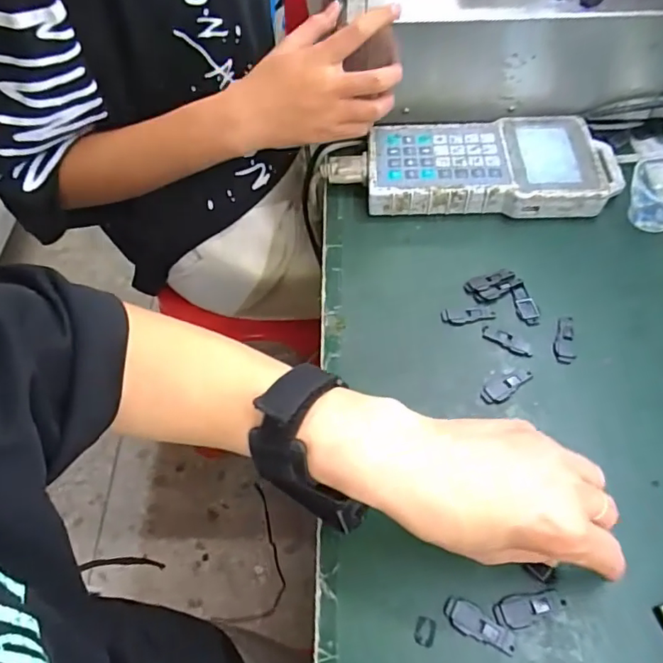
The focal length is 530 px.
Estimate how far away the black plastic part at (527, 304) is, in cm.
41.9
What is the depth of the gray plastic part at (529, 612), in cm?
30.0
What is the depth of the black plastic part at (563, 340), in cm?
39.8
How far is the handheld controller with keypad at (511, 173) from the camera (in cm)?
48.6
